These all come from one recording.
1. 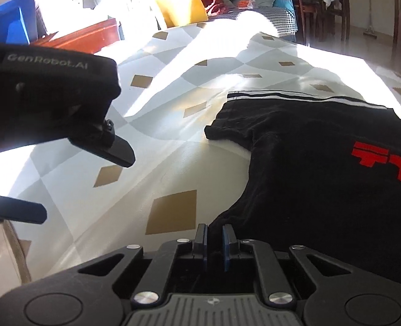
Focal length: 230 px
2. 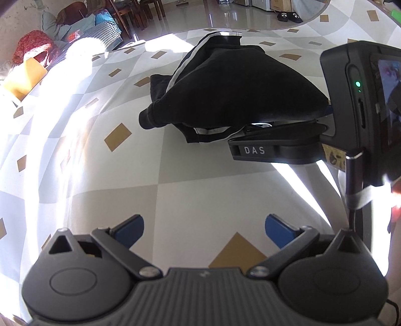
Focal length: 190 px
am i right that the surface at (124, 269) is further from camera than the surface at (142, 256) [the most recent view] no
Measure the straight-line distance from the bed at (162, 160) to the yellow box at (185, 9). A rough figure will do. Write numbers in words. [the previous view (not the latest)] seventy-five centimetres
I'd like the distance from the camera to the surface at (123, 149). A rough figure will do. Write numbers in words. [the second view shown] twenty-five centimetres
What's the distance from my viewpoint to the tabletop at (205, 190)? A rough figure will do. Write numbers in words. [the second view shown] twenty centimetres
